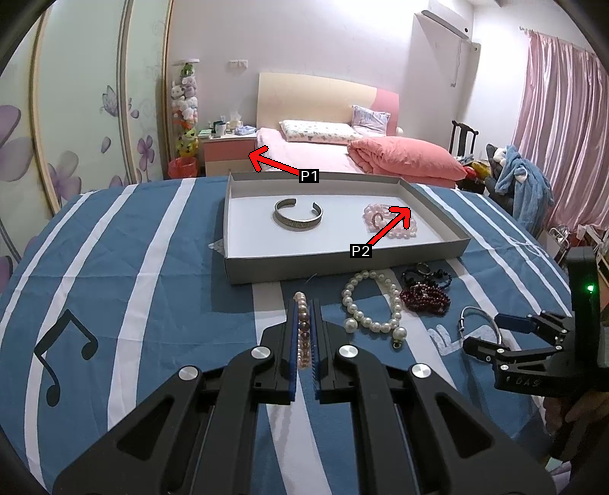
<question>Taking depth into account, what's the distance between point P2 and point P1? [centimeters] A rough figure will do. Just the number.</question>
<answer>173</answer>
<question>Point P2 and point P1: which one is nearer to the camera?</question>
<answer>point P2</answer>
